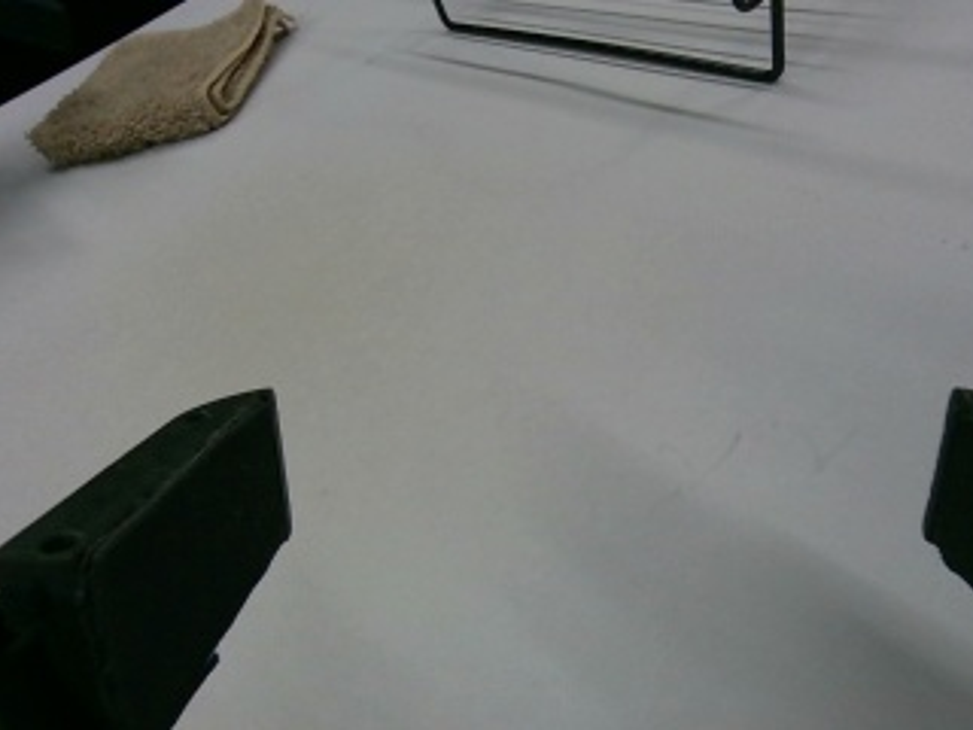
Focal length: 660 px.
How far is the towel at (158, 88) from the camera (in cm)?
40.4
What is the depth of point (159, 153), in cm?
36.1
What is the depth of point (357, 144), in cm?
30.0
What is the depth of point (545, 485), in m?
0.158
